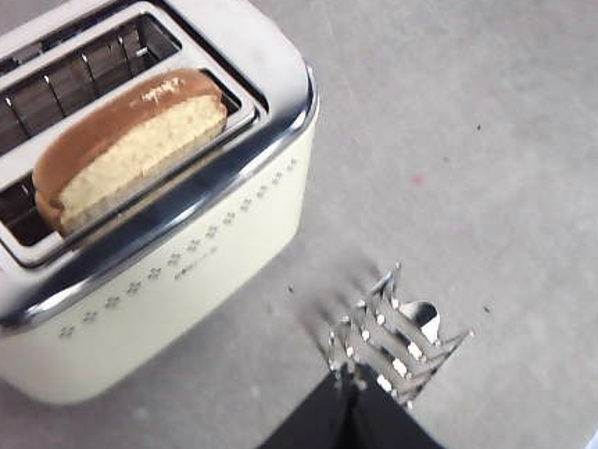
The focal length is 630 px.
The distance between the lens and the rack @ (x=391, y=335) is 50 cm.
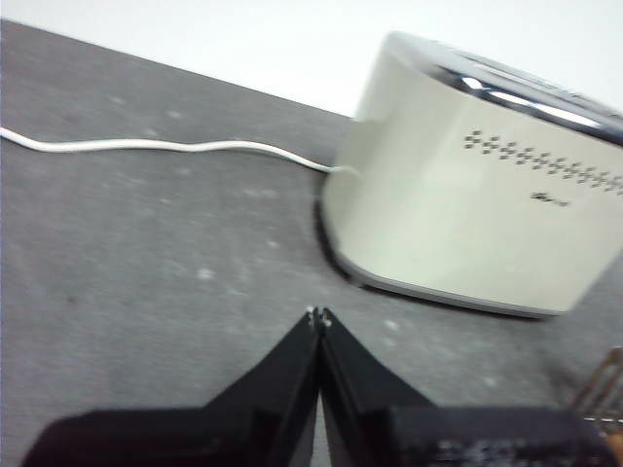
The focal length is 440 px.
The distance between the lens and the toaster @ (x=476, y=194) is 31 cm.
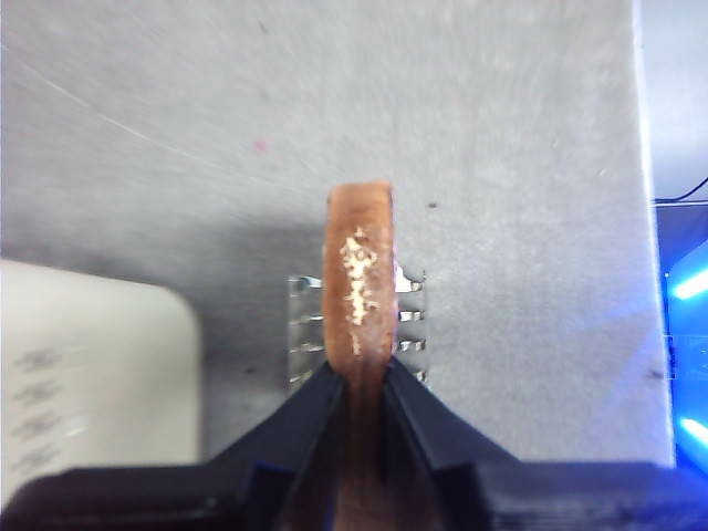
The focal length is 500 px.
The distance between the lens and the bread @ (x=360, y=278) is 12 cm.
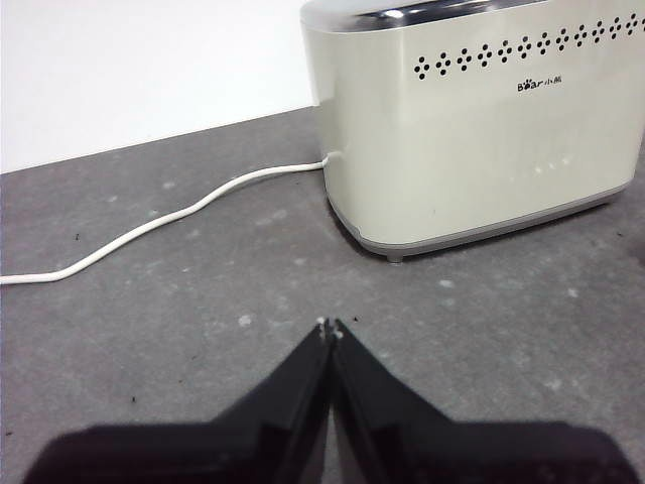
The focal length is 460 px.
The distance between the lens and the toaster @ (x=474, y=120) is 29 cm.
